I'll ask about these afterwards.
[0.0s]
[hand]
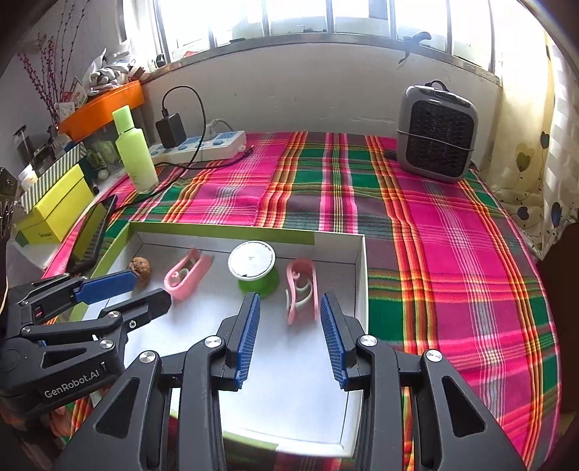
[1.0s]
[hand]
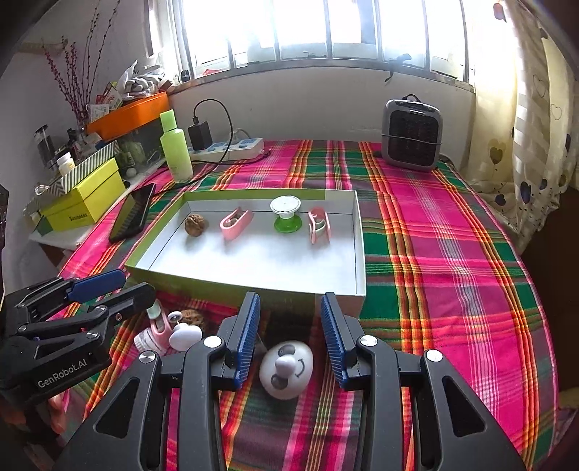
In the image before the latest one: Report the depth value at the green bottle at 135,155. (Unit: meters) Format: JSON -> {"value_m": 0.269}
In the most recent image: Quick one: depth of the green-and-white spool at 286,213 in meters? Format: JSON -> {"value_m": 0.238}
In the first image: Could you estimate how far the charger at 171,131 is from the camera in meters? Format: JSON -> {"value_m": 0.352}
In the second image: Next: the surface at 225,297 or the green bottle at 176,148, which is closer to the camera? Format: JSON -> {"value": "surface at 225,297"}
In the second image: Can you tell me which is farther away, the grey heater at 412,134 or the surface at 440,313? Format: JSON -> {"value": "grey heater at 412,134"}
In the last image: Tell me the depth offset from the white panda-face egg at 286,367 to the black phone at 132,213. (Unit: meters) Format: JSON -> {"value_m": 0.197}
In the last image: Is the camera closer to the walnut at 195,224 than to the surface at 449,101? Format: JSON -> {"value": true}
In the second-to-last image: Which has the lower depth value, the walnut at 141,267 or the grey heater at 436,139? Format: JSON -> {"value": "walnut"}
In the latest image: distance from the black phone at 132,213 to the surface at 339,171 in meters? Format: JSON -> {"value_m": 0.379}
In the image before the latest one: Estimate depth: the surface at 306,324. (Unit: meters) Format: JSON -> {"value_m": 0.152}
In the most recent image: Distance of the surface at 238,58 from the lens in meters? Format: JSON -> {"value_m": 0.477}
